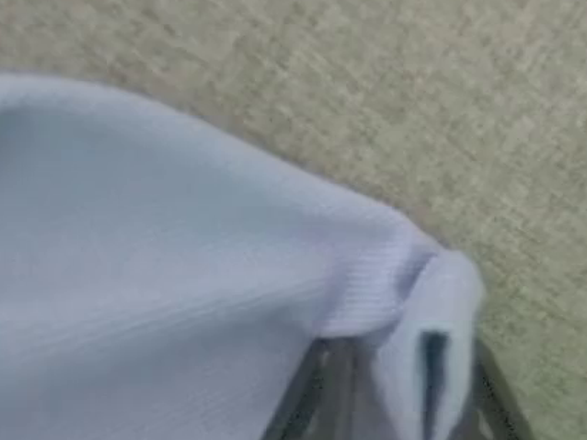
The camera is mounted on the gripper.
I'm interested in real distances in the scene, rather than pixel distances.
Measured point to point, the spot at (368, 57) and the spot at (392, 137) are 1.1 cm apart.
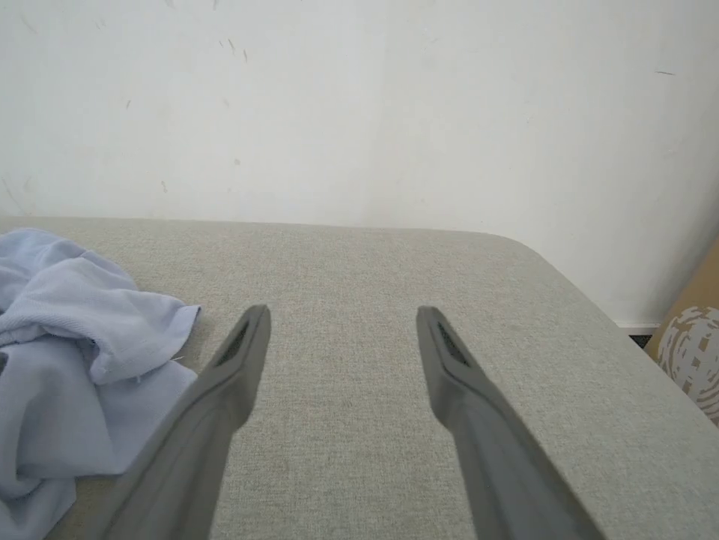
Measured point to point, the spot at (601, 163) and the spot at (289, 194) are 53.8 cm apart.
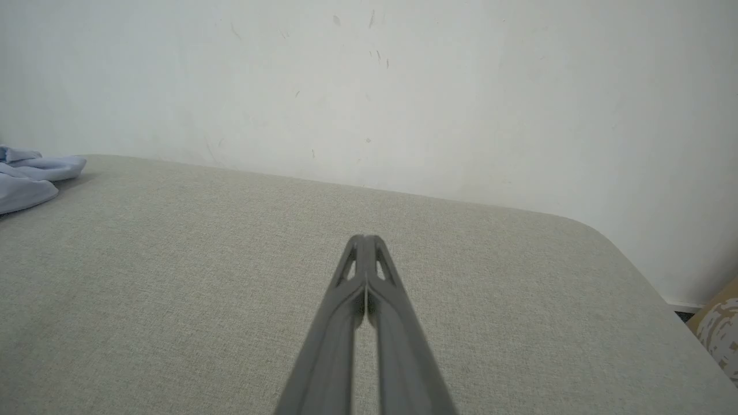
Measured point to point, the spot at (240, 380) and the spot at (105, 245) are 24.8 cm apart.
